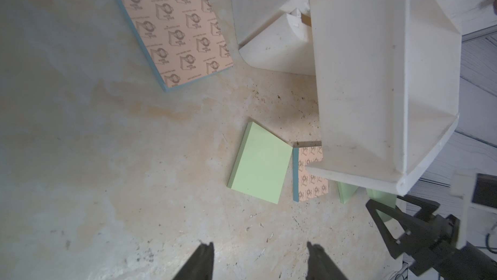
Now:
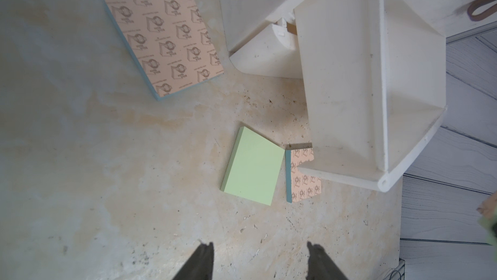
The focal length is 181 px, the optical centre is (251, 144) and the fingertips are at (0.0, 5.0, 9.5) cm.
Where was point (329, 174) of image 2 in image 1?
[341, 174]
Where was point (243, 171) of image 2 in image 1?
[251, 167]
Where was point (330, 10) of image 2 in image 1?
out of view
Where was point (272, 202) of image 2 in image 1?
[279, 201]
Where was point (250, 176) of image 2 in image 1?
[258, 173]
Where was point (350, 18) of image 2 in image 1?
[373, 6]
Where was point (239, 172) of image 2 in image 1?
[246, 169]
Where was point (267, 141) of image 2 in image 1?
[276, 138]
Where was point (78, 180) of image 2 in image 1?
[82, 172]
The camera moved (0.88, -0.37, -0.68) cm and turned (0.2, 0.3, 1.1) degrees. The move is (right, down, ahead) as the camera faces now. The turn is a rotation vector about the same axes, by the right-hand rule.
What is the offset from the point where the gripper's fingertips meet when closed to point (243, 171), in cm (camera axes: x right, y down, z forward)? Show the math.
Match in image 1: (251, 167)
Lens distortion: small
With the camera's turn undone = (251, 167) rotated by (-0.2, -0.3, -1.1) degrees = (250, 168)
Parallax in x = 250 − 243 = 7 px, too small to triangulate
Estimated depth ≈ 22.2 cm
Right of the camera ≈ -1.0 cm
Down from the camera ≈ 3.1 cm
Offset = (right, down, depth) − fingertips = (-1.0, 3.1, 22.2) − (0.0, 5.0, 9.5) = (-1.0, -1.9, 12.7) cm
Between the fingers? no
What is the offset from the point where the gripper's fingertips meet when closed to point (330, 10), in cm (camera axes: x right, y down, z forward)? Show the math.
Match in image 1: out of view, so can't triangulate
Estimated depth ≈ 13.9 cm
Right of the camera ≈ 6.0 cm
Down from the camera ≈ -9.7 cm
Offset = (right, down, depth) − fingertips = (6.0, -9.7, 13.9) − (0.0, 5.0, 9.5) = (6.0, -14.7, 4.4) cm
Between the fingers? no
